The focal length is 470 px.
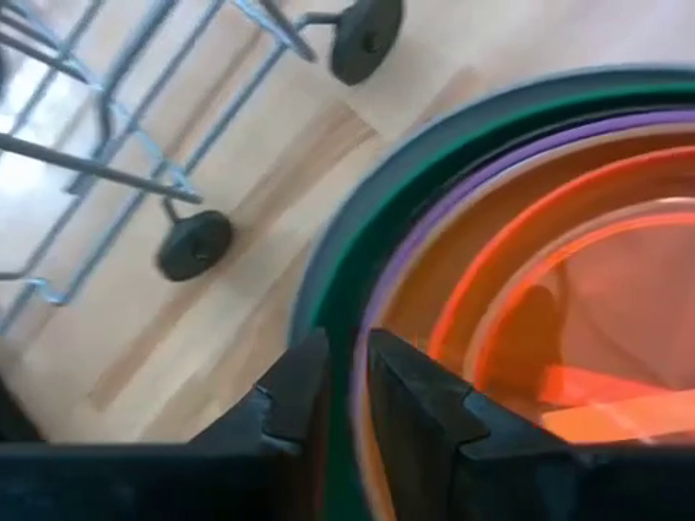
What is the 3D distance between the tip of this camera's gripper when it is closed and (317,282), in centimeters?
9.5

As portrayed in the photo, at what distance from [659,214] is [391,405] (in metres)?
0.12

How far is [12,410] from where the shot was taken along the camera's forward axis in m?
0.28

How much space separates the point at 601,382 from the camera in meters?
0.16

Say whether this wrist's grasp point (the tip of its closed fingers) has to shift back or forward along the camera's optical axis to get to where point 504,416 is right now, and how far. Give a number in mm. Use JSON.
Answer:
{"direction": "back", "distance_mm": 43}

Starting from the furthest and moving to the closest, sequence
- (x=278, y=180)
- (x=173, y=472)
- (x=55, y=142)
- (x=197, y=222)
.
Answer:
(x=55, y=142)
(x=278, y=180)
(x=197, y=222)
(x=173, y=472)

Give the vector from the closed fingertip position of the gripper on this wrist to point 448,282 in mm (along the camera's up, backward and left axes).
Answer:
(12, -54, -34)

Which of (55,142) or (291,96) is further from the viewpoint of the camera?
(55,142)

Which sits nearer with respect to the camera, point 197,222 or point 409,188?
point 409,188

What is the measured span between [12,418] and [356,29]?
305mm

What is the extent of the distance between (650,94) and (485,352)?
0.10m

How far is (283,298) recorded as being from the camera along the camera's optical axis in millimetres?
247

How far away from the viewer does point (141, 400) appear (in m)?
0.27

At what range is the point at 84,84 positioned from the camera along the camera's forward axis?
27.9 centimetres

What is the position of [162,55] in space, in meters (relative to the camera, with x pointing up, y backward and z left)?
(0.120, -0.265, 0.108)

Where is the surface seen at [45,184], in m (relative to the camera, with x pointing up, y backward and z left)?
(0.049, -0.286, 0.196)

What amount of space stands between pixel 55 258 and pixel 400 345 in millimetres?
273

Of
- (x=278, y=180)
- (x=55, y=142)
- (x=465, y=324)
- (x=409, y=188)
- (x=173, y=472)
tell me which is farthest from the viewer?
(x=55, y=142)

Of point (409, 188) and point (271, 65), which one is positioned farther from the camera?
point (271, 65)

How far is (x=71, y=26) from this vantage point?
0.921 ft

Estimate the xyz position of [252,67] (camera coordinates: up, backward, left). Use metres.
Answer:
(0.105, -0.252, 0.052)

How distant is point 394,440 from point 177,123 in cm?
23.6

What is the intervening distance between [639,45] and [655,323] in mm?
126

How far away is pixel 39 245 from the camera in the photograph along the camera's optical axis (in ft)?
0.94

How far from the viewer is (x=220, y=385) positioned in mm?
255

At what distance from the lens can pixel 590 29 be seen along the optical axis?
0.21 m

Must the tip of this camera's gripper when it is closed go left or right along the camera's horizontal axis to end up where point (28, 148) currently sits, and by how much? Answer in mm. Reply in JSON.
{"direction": "left", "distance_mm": 91}
